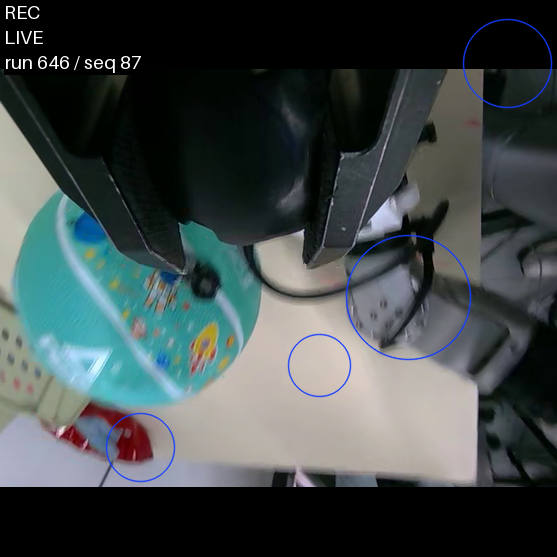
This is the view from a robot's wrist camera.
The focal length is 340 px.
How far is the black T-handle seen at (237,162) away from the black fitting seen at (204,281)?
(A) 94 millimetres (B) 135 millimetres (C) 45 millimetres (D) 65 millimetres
(B) 135 millimetres
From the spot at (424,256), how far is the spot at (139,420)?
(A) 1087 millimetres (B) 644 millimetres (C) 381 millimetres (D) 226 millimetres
(B) 644 millimetres
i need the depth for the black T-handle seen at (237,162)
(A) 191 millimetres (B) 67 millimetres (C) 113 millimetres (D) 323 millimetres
(B) 67 millimetres
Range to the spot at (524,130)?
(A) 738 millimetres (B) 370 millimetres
(B) 370 millimetres
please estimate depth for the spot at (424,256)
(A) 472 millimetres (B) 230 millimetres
(B) 230 millimetres
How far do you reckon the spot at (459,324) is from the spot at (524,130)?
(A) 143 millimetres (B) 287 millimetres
(B) 287 millimetres
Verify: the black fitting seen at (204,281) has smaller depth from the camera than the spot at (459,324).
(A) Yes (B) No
(A) Yes
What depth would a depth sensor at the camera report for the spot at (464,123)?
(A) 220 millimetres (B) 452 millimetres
(A) 220 millimetres
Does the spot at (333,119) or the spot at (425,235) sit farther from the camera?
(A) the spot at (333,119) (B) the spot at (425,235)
(B) the spot at (425,235)
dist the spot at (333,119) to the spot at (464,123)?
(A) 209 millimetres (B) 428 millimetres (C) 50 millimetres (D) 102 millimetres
(A) 209 millimetres
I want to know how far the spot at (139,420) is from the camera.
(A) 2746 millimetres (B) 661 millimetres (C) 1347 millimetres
(B) 661 millimetres
